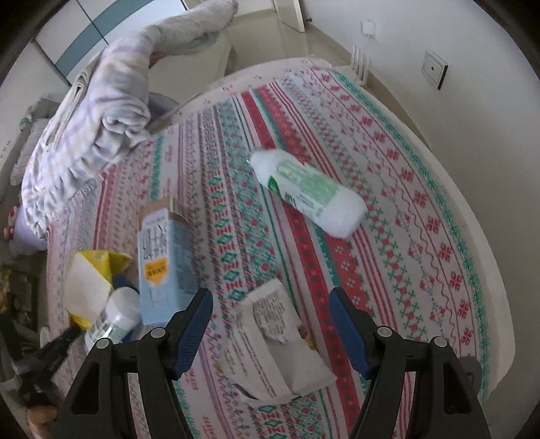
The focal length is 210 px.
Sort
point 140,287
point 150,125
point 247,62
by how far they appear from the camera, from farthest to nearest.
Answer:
point 247,62, point 150,125, point 140,287

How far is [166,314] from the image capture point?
5.81 inches

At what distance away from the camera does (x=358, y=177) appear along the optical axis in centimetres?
18.3

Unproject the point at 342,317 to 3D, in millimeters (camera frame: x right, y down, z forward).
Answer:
(34, 38, 90)

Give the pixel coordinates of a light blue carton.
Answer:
(165, 256)

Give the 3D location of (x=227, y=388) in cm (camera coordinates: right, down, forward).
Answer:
(-3.9, 13.7, 14.9)

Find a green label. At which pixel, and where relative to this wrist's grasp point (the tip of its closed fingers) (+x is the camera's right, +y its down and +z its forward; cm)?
(309, 192), offset (2.8, -7.1, 2.6)

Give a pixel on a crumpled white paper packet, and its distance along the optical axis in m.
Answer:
[277, 341], 0.144 m

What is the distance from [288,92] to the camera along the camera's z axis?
0.826ft

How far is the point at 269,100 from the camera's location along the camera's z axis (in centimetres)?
25.3

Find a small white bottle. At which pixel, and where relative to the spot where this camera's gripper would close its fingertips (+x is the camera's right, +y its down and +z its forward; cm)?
(114,319), offset (-14.6, 4.0, 1.2)

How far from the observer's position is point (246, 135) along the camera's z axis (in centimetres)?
23.7

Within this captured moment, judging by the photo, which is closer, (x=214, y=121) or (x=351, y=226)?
(x=351, y=226)

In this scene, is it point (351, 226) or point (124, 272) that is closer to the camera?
point (351, 226)

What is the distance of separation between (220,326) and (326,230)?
0.123m

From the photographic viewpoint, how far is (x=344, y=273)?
160mm

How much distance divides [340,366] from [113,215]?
1.174 feet

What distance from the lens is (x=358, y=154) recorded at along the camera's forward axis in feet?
0.630

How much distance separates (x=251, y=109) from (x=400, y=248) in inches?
10.10

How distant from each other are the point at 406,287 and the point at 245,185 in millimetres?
181

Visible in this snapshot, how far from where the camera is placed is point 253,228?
19.4cm
